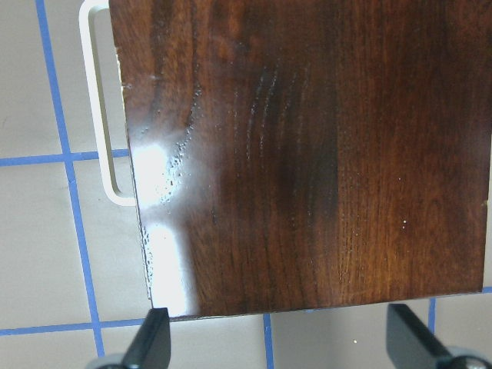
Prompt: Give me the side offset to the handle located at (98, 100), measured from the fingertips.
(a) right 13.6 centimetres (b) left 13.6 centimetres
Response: b

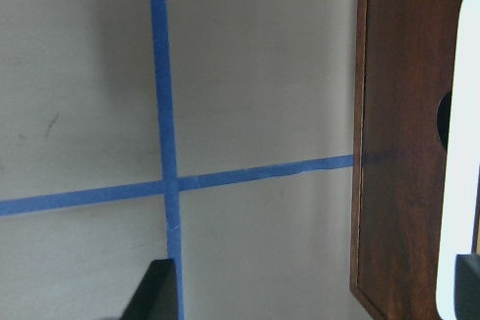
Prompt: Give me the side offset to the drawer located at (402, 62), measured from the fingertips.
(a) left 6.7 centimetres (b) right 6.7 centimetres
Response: b

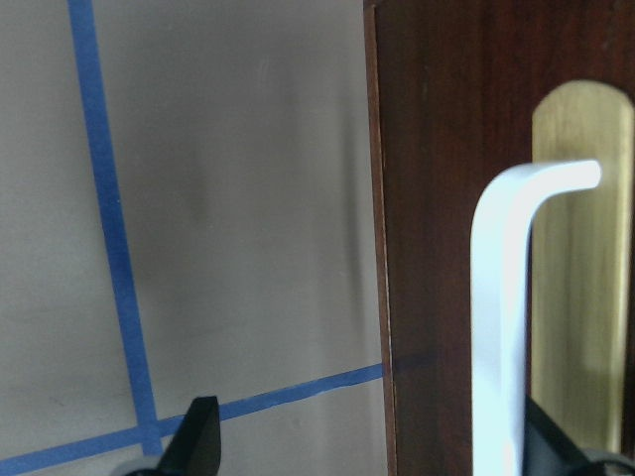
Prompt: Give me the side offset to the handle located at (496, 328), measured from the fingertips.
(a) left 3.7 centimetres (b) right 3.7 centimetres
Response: b

